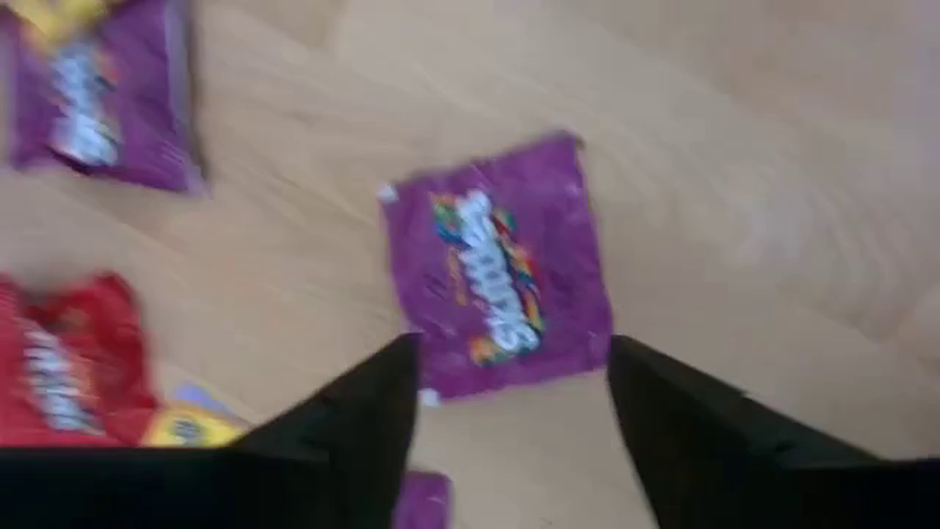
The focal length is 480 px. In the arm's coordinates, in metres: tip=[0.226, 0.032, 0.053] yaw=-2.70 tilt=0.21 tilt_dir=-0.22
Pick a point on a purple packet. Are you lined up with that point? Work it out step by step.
Purple packet: pixel (500, 287)
Spot straight below the gripper: (529, 286)
Gap right in the picture ≈ -0.010 m
Gap up in the picture ≈ -0.001 m
Picture right, in the arm's axes = (cos(yaw), sin(yaw)) = (cos(-2.70), sin(-2.70)) = (-0.904, -0.427)
Picture up, in the arm's axes = (-sin(yaw), cos(yaw)) = (0.427, -0.904)
Move = gap right · picture right + gap up · picture up = -0.010 · (-0.904, -0.427) + (-0.001) · (0.427, -0.904) = (0.009, 0.005) m
Target = tip + move = (0.226, 0.032) + (0.009, 0.005) = (0.235, 0.037) m
Distance to move = √(0.009² + 0.005²) = 0.010 m
Lined up (within 0.02 m)? 0.010 < 0.02, so yes
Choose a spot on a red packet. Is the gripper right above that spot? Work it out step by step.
Red packet: pixel (66, 366)
Spot straight below the gripper: (529, 286)
Gap right in the picture ≈ -0.181 m
Gap up in the picture ≈ -0.039 m
Picture right, in the arm's axes = (cos(yaw), sin(yaw)) = (cos(-2.70), sin(-2.70)) = (-0.904, -0.427)
Picture up, in the arm's axes = (-sin(yaw), cos(yaw)) = (0.427, -0.904)
Move = gap right · picture right + gap up · picture up = -0.181 · (-0.904, -0.427) + (-0.039) · (0.427, -0.904) = (0.147, 0.113) m
Target = tip + move = (0.226, 0.032) + (0.147, 0.113) = (0.373, 0.145) m
Distance to move = √(0.147² + 0.113²) = 0.185 m
Lined up (within 0.02 m)? 0.185 ≥ 0.02, so no
